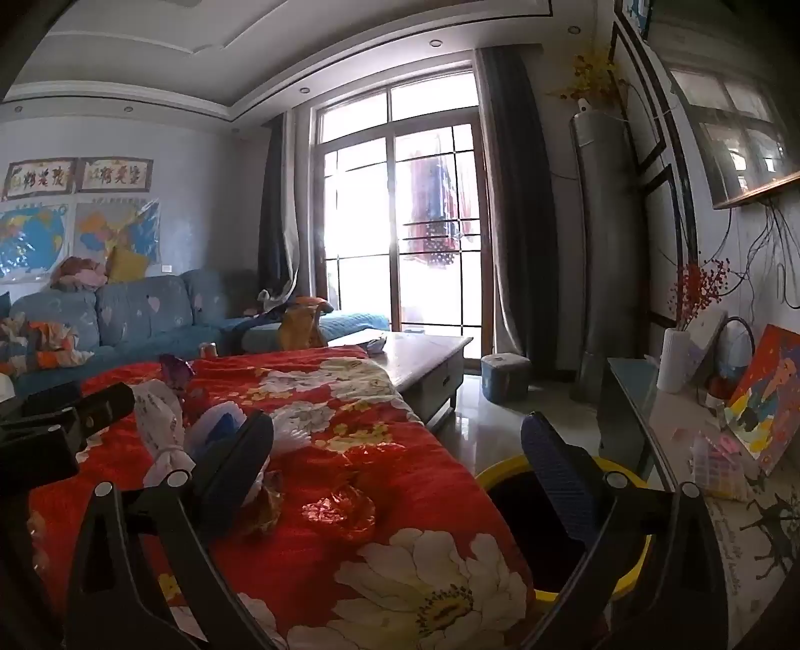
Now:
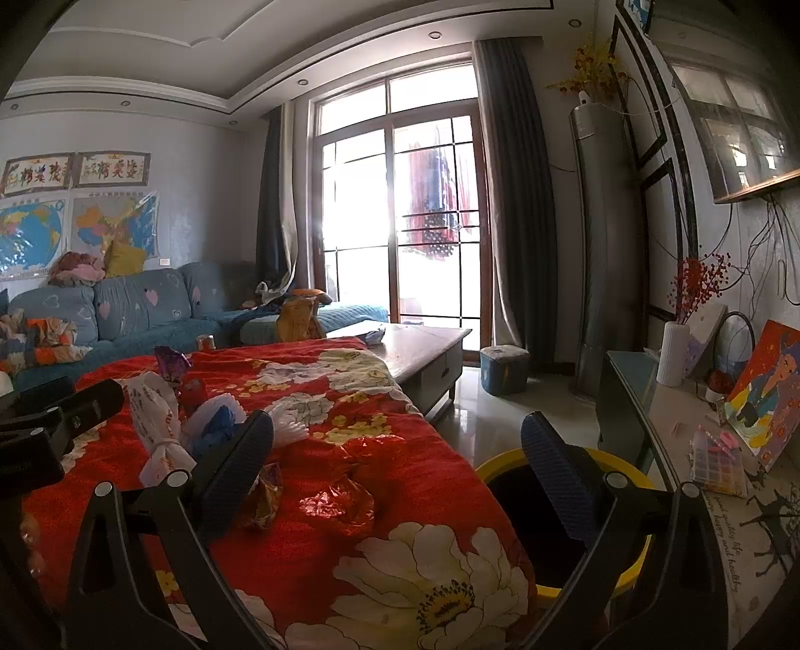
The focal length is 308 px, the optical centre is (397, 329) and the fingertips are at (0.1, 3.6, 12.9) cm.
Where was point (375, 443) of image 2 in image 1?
[376, 451]
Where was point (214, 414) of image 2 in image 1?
[218, 421]
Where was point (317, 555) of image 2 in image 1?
[319, 560]
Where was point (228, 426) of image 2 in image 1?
[231, 434]
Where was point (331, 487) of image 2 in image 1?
[333, 493]
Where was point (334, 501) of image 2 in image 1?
[336, 507]
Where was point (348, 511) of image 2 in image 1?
[350, 516]
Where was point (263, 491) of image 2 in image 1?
[266, 498]
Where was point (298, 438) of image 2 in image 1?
[300, 446]
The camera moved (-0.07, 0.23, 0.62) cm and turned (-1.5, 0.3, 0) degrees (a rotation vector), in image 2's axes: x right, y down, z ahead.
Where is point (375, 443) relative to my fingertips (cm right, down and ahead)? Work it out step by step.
In image 1: (376, 451)
Lens distortion: small
Without the rotation = (376, 451) rotated by (1.5, -0.3, 0) degrees = (375, 442)
Shift in y = 442 - 443 = -1 px, too small to triangulate
Depth ≈ 27.5 cm
Right of the camera ≈ -2.1 cm
Down from the camera ≈ 10.7 cm
Offset = (right, down, depth) - fingertips = (-2.1, 10.7, 27.5) - (0.1, 3.6, 12.9) = (-2.2, 7.1, 14.6) cm
If I closed now, would that point be between the fingertips? no
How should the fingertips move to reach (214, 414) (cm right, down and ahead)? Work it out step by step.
In image 1: (218, 421)
Lens distortion: too large to triangulate
Depth ≈ 27.6 cm
Right of the camera ≈ -19.4 cm
Down from the camera ≈ 9.0 cm
Offset = (right, down, depth) - fingertips = (-19.4, 9.0, 27.6) - (0.1, 3.6, 12.9) = (-19.5, 5.4, 14.7) cm
If I closed now, would that point be between the fingertips? no
